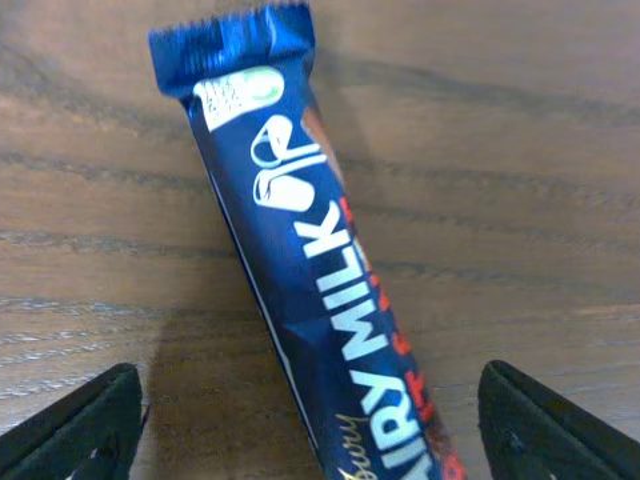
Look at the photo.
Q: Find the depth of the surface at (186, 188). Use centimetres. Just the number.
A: 11.2
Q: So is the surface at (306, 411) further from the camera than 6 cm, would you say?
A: Yep
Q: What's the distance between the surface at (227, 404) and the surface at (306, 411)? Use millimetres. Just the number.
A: 22
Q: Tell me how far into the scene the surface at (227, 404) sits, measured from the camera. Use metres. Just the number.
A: 0.106
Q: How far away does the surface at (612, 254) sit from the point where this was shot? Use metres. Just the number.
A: 0.127
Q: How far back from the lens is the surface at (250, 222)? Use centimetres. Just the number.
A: 9.3
